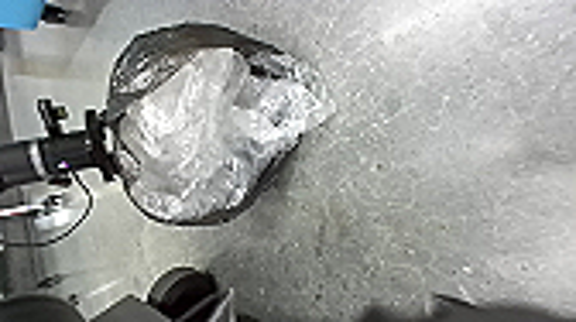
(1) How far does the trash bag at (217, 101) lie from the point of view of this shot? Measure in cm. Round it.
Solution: Its depth is about 35 cm.
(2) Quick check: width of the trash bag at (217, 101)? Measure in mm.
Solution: I'd say 244 mm.
